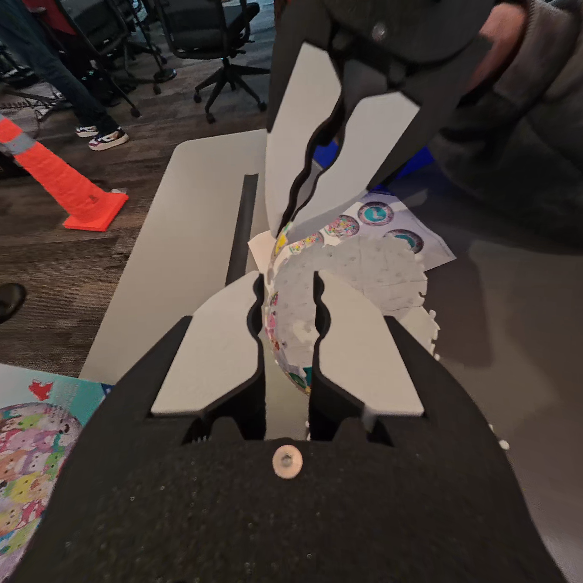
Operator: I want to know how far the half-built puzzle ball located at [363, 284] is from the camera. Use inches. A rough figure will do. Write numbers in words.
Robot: Eight inches
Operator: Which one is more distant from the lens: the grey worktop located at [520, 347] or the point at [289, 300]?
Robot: The grey worktop located at [520, 347]
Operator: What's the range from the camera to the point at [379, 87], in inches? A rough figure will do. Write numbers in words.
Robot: Five inches
